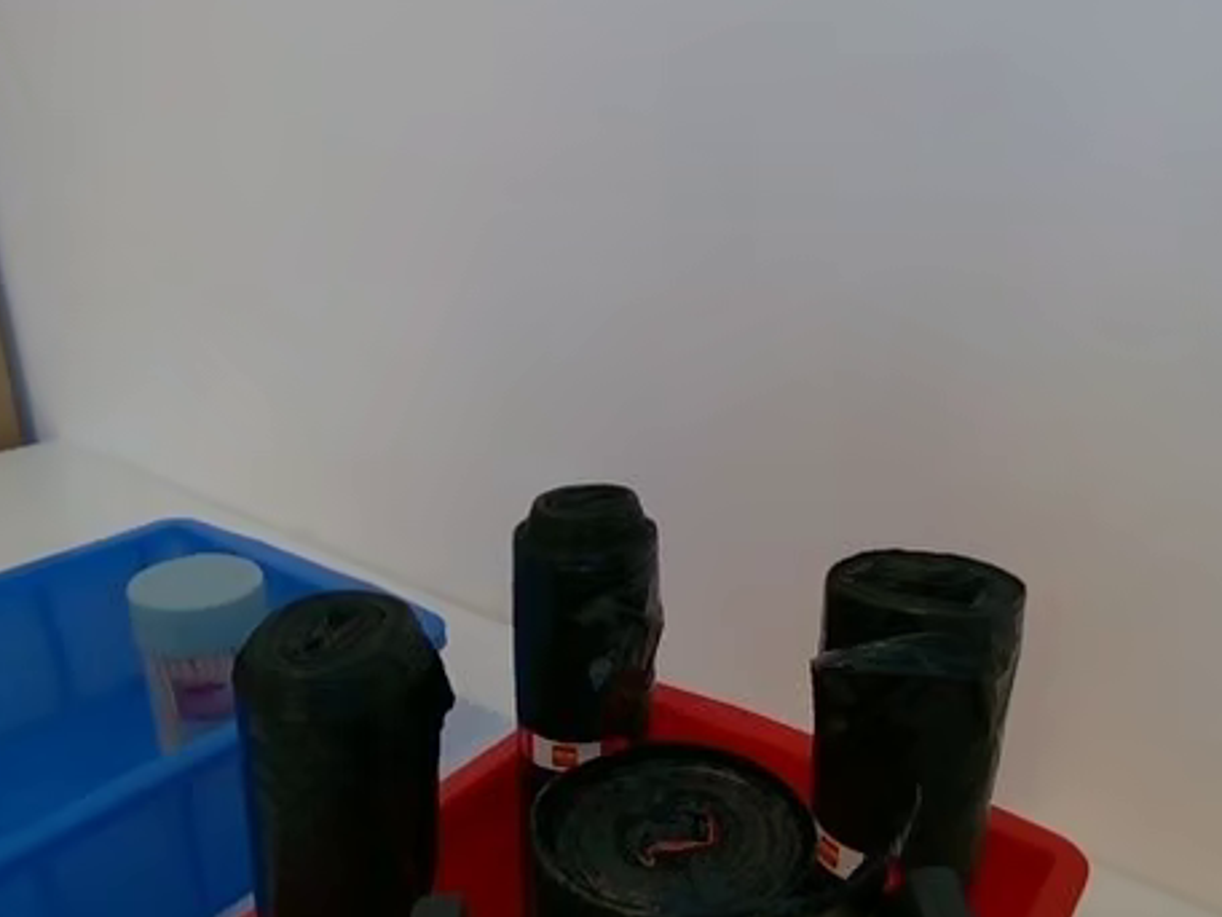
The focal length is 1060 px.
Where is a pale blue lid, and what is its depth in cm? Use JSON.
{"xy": [196, 604], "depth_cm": 39.0}
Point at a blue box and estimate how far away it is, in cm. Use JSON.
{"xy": [12, 845], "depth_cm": 29.0}
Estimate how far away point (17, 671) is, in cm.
43.8
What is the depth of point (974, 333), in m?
0.375
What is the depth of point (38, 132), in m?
0.659
